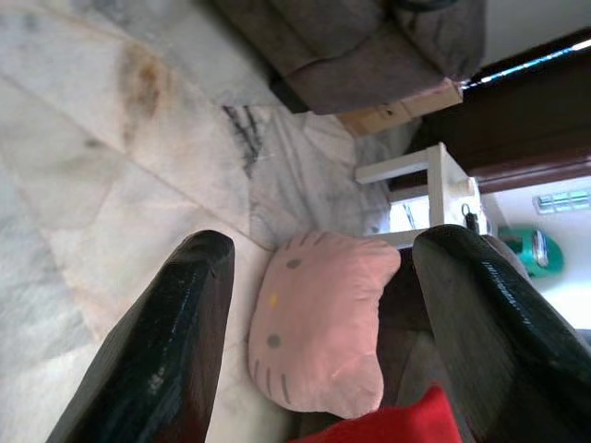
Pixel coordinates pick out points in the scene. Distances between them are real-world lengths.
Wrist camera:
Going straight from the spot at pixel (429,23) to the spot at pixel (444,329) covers eighty-five centimetres.
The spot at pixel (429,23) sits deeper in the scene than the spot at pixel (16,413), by twenty-three centimetres.
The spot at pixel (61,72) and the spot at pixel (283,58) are forty-nine centimetres apart.
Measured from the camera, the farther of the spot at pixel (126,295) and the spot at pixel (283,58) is the spot at pixel (283,58).
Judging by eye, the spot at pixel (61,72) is sixty-six centimetres from the camera.
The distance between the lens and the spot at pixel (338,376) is seventy-four centimetres.
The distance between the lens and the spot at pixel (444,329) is nine centimetres.
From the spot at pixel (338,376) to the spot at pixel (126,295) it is forty-three centimetres.
